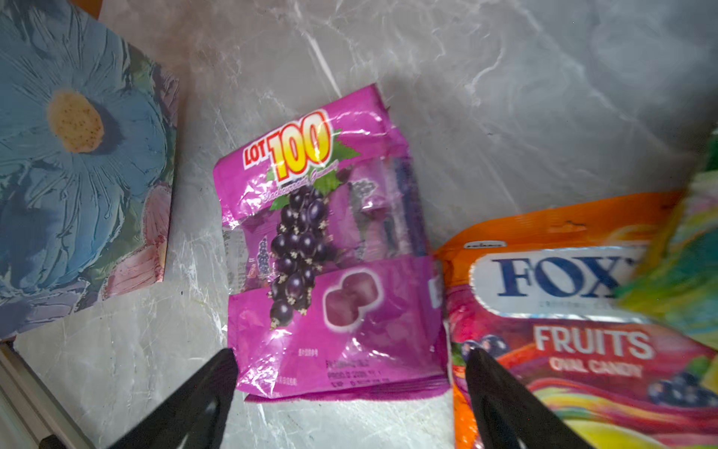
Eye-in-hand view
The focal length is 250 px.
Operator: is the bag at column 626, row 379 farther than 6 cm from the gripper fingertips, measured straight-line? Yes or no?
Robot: yes
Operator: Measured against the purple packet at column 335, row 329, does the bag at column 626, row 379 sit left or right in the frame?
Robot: right
